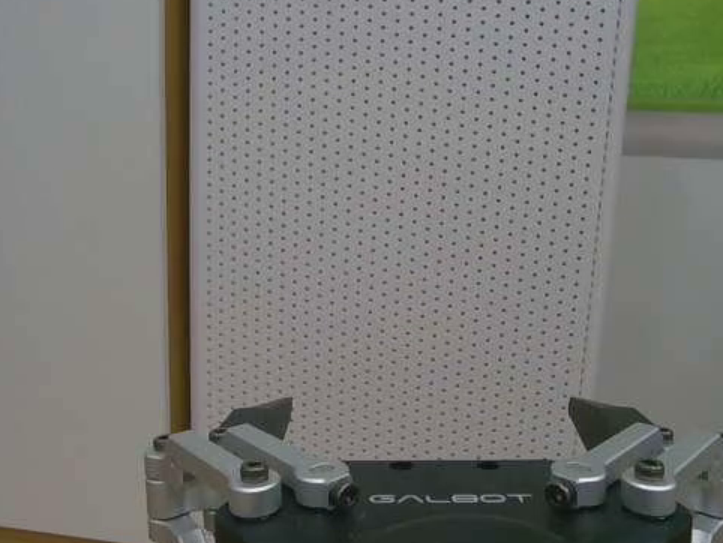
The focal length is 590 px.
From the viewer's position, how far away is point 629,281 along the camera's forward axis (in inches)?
45.37

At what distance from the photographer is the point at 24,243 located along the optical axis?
0.846 metres

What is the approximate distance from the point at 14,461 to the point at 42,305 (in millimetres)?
248

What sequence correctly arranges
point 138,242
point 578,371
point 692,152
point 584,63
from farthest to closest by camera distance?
point 692,152 → point 138,242 → point 578,371 → point 584,63

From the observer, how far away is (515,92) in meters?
0.692

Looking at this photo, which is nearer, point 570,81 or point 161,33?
point 570,81

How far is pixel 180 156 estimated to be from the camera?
806mm

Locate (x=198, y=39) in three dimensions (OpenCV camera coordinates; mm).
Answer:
(-206, -295, 767)

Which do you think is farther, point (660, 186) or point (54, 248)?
point (660, 186)

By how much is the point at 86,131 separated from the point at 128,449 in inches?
17.49

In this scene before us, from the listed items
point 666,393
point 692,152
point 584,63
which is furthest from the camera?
point 666,393

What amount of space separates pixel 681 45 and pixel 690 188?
0.879 ft

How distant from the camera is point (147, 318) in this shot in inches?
32.51

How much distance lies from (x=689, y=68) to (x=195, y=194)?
36.33 inches

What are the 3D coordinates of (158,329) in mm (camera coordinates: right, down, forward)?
(-276, 79, 826)

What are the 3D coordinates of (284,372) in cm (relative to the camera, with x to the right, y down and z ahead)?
(-10.4, 13.8, 81.1)

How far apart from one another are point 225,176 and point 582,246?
1.516 feet

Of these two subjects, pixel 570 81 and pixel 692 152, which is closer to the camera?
pixel 570 81

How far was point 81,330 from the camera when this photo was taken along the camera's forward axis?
0.849 metres

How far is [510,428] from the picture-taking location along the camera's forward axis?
2.478 ft

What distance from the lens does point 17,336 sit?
87.1 centimetres

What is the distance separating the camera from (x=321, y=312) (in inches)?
30.94

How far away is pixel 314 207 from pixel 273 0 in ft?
0.851
